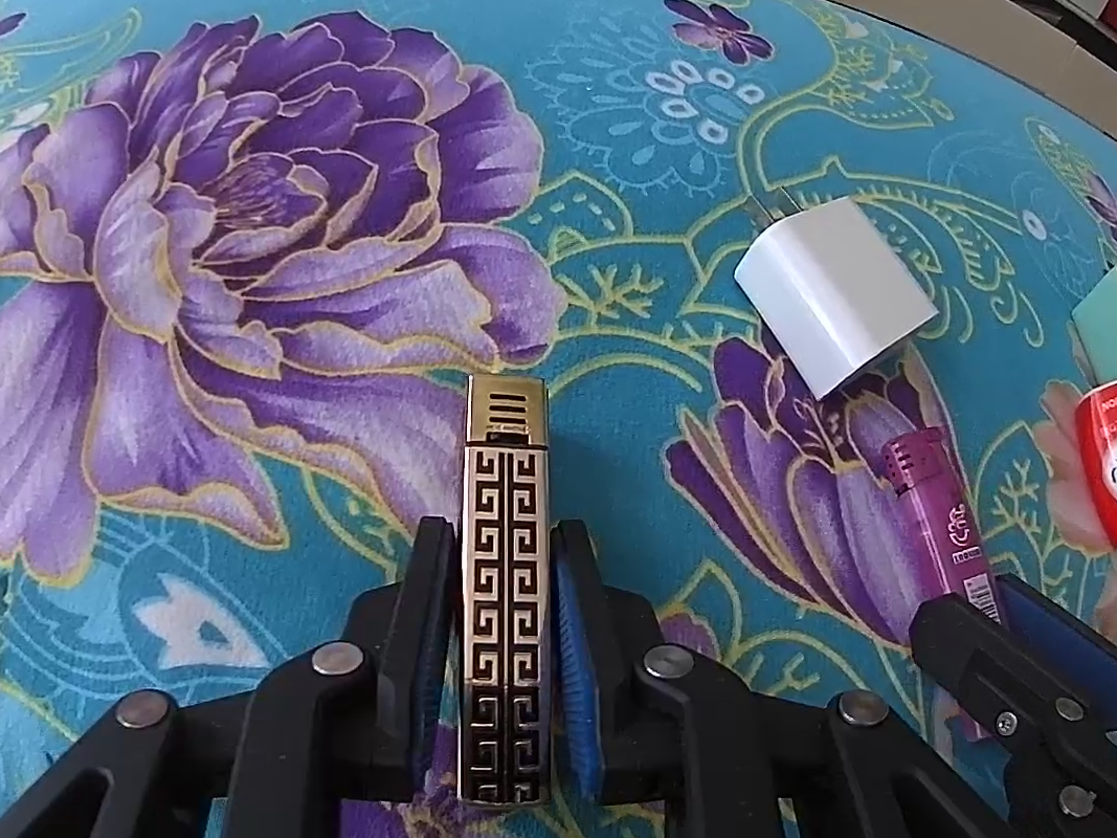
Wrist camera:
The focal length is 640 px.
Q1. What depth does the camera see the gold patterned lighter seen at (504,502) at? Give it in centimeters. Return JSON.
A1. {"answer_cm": 11.1}

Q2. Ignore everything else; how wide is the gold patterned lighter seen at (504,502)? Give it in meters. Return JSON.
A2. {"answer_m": 0.015}

